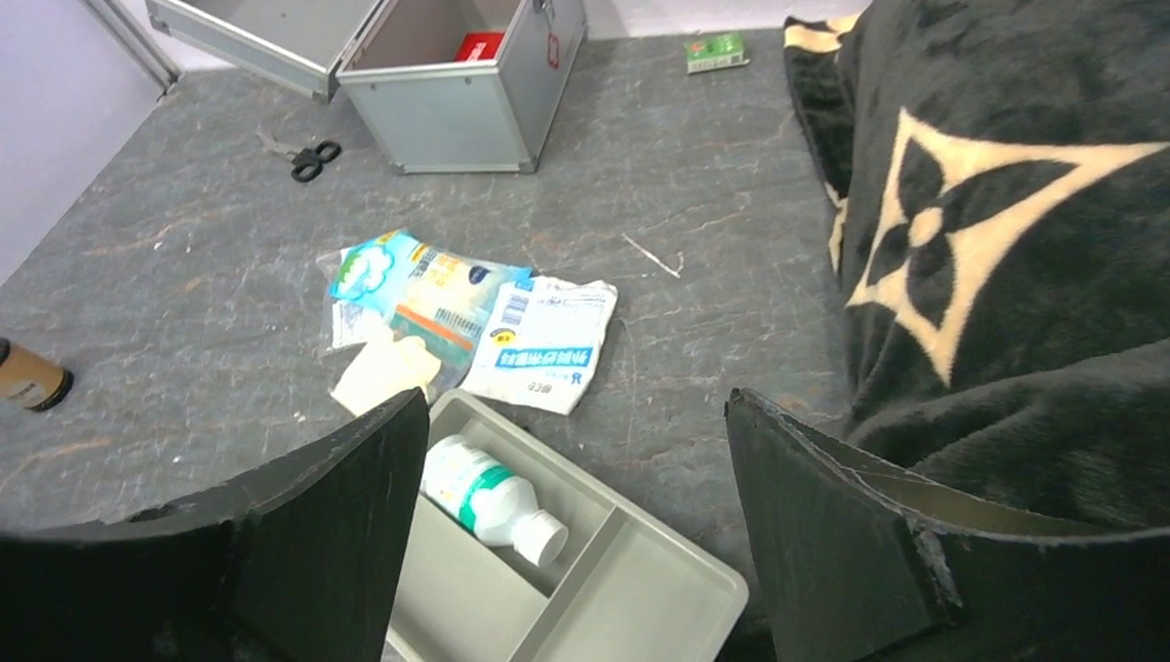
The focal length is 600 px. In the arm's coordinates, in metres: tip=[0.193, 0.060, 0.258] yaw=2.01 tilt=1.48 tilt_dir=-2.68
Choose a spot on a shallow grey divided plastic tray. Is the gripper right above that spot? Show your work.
Shallow grey divided plastic tray: at (635, 600)
Going straight down, the gripper lands at: (670, 590)
Error right in the picture: about -0.021 m
Error up in the picture: about -0.005 m
Picture right, in the arm's axes = (cos(yaw), sin(yaw)) = (cos(2.01), sin(2.01)) = (-0.425, 0.905)
Picture up, in the arm's axes = (-sin(yaw), cos(yaw)) = (-0.905, -0.425)
Move = error right * picture right + error up * picture up = -0.021 * (-0.425, 0.905) + (-0.005) * (-0.905, -0.425) = (0.013, -0.017) m
Goal = tip + move = (0.193, 0.060) + (0.013, -0.017) = (0.206, 0.043) m
Length of the move = sqrt(0.013^2 + (-0.017)^2) = 0.021 m
Lined up (within 0.02 m)? 0.021 >= 0.02, so no
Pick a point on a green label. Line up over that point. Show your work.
Green label: at (497, 475)
Going straight down, the gripper lands at: (670, 590)
Error right in the picture: about -0.097 m
Error up in the picture: about 0.063 m
Picture right, in the arm's axes = (cos(yaw), sin(yaw)) = (cos(2.01), sin(2.01)) = (-0.425, 0.905)
Picture up, in the arm's axes = (-sin(yaw), cos(yaw)) = (-0.905, -0.425)
Move = error right * picture right + error up * picture up = -0.097 * (-0.425, 0.905) + 0.063 * (-0.905, -0.425) = (-0.016, -0.115) m
Goal = tip + move = (0.193, 0.060) + (-0.016, -0.115) = (0.177, -0.055) m
Length of the move = sqrt((-0.016)^2 + (-0.115)^2) = 0.116 m
Lined up before moving (within 0.02 m)? 0.116 >= 0.02, so no
